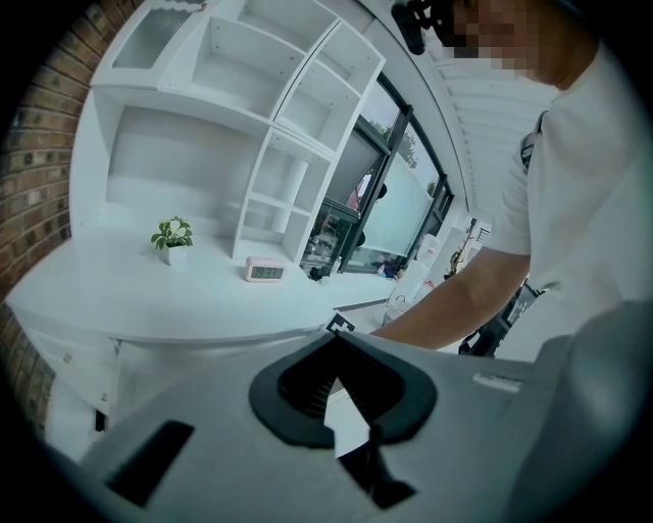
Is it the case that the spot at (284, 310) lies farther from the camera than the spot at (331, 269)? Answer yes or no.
no
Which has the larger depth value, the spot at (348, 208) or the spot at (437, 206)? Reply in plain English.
I'd go with the spot at (437, 206).
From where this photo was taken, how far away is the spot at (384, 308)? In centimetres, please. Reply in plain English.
Somewhere near 219 centimeters.
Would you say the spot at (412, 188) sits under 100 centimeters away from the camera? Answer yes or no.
no
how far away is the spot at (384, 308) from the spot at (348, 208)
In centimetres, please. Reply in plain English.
They're about 157 centimeters apart.
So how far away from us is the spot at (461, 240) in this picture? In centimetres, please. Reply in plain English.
Close to 275 centimeters.
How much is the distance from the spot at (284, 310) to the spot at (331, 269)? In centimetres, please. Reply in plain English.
Around 122 centimeters, point to point.
